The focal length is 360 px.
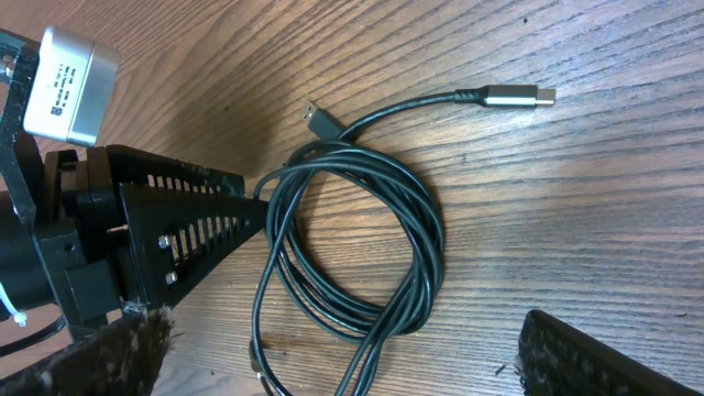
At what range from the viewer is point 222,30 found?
0.847 ft

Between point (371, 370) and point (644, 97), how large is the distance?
0.634 feet

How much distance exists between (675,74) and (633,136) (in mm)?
26

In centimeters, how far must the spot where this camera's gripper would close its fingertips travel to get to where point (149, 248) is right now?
11.4

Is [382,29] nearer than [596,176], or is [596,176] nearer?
[596,176]

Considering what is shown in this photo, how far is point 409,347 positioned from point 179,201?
153 millimetres

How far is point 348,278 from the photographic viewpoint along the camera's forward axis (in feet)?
0.755

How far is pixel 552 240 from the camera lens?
16.7 cm

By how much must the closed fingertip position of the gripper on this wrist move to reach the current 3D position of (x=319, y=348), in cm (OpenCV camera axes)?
(-2.0, 7.2, 15.6)

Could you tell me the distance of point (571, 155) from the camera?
0.520 ft

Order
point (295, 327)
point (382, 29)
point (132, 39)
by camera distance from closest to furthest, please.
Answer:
point (382, 29) < point (295, 327) < point (132, 39)

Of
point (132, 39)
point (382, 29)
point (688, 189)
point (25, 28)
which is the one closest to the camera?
point (688, 189)

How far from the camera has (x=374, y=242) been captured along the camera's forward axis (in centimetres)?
21.6

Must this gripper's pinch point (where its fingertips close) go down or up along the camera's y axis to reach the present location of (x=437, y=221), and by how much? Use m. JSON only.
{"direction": "up", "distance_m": 0.022}

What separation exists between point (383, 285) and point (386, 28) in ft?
0.486

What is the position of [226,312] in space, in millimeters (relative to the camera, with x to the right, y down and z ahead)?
(-103, 98, 299)

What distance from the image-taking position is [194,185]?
22.5cm

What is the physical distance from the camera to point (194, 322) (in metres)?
0.325

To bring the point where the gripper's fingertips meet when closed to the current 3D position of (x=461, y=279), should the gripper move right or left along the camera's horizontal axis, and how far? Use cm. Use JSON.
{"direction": "right", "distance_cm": 6.1}

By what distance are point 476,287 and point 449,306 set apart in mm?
20

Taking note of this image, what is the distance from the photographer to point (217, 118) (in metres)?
0.273

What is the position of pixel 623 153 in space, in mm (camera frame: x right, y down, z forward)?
(115, -18, 149)

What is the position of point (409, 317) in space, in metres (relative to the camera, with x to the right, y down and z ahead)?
(0.034, 0.067, 0.198)

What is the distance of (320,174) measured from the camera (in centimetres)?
23.1

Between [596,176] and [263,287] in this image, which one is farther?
[263,287]

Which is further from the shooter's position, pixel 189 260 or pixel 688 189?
pixel 189 260

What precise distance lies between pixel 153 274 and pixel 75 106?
0.079 m
